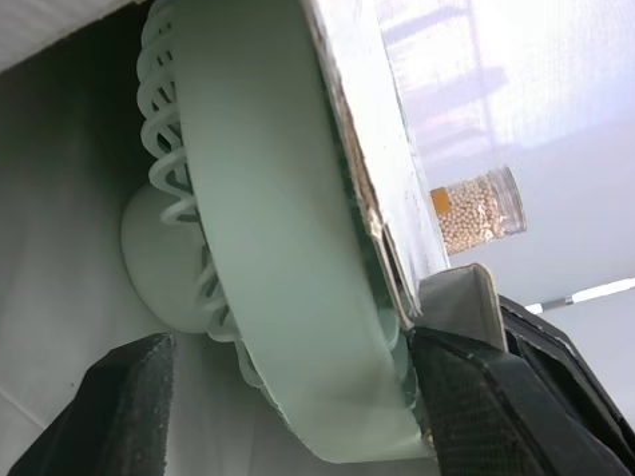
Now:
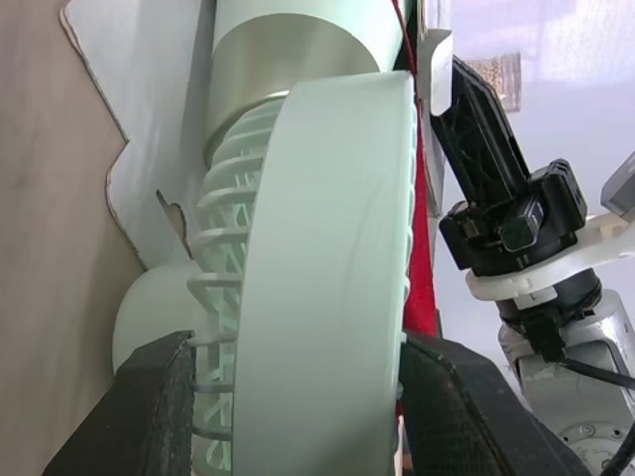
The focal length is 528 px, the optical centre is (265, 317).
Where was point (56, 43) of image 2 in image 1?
out of view
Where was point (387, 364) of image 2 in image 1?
moved
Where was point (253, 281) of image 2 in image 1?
moved
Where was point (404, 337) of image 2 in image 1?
on the gripper
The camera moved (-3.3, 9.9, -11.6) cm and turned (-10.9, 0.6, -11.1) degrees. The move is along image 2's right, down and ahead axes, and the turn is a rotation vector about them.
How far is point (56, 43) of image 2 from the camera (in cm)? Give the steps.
Same point in image 1: out of view, so can't triangulate
Depth ≈ 12.4 cm
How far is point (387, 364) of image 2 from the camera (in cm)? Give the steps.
Same point in image 1: it moved, so can't triangulate
Depth ≈ 7.7 cm
